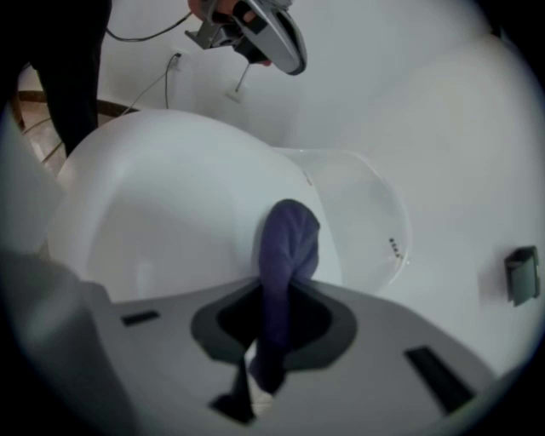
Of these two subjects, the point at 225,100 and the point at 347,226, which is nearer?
the point at 347,226

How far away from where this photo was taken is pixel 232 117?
59.3cm

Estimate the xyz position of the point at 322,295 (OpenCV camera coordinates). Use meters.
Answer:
(0.028, 0.045, 0.064)

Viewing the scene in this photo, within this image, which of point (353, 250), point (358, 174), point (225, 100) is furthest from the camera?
point (225, 100)

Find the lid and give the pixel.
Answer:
(170, 212)

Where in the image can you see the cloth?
(288, 246)

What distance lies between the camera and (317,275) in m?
0.18

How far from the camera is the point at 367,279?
7.82 inches

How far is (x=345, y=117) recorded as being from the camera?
22.81 inches

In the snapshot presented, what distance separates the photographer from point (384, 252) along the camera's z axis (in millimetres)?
210

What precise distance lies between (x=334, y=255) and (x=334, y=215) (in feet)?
0.34

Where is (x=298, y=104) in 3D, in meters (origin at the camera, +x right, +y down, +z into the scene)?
(0.138, -0.629, 0.580)

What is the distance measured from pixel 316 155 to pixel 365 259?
28.6 cm

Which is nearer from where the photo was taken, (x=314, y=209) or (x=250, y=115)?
(x=314, y=209)

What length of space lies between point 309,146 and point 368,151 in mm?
403

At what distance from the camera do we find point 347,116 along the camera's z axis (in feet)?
1.86

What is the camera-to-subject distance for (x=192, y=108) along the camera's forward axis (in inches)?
19.53

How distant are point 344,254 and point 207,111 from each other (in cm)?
87.1

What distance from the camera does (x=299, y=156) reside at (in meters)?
0.33
